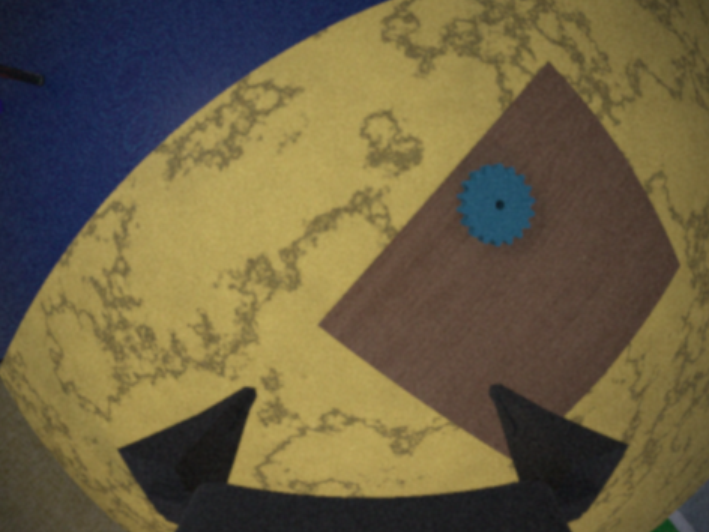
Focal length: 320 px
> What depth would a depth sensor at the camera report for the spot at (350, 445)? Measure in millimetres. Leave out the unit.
240
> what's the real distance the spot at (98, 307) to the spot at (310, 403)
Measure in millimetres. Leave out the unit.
214
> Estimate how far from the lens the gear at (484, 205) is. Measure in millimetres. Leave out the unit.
182
